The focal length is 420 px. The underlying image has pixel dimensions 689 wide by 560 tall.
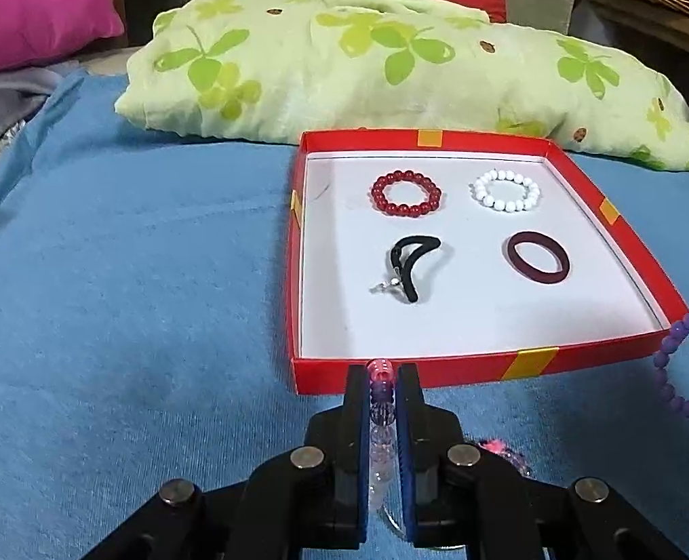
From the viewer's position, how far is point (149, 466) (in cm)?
18.3

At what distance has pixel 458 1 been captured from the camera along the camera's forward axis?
74.8 cm

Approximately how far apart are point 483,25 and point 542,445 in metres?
0.462

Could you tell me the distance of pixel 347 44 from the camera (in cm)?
38.1

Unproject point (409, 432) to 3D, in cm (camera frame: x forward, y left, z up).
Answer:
(8.7, -1.4, -3.4)

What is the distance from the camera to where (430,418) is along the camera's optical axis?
0.093 metres

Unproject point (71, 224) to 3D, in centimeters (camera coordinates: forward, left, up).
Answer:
(33.1, 26.0, 5.0)

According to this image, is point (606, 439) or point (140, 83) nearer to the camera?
point (606, 439)

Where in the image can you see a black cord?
(409,284)

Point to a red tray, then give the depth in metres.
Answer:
(626, 236), 0.285 metres

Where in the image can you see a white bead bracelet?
(504, 191)

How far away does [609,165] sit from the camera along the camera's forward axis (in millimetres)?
427

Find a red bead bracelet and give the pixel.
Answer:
[406, 194]

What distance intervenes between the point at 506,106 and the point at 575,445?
1.141ft

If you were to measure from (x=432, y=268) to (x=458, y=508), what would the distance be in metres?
0.221

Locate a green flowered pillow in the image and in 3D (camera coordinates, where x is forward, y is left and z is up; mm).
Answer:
(396,75), at (387, -50, 209)

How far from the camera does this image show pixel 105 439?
0.625ft

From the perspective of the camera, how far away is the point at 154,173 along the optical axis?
0.393 meters

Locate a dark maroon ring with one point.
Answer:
[538, 259]

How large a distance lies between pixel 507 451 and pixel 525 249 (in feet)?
0.546

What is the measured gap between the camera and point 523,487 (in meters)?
0.067

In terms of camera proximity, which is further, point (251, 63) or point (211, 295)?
point (251, 63)
